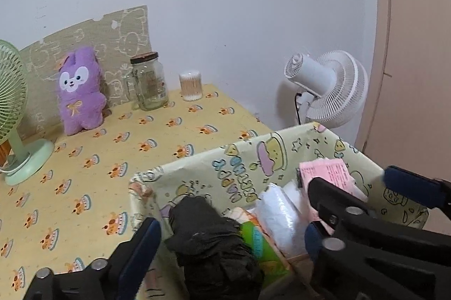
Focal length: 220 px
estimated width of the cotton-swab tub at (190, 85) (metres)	0.056
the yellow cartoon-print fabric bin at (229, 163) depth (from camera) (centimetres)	19.0
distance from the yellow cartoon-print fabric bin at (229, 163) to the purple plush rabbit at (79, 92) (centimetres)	46.3
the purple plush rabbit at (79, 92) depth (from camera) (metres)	0.412
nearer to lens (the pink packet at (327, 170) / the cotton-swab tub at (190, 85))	pink packet
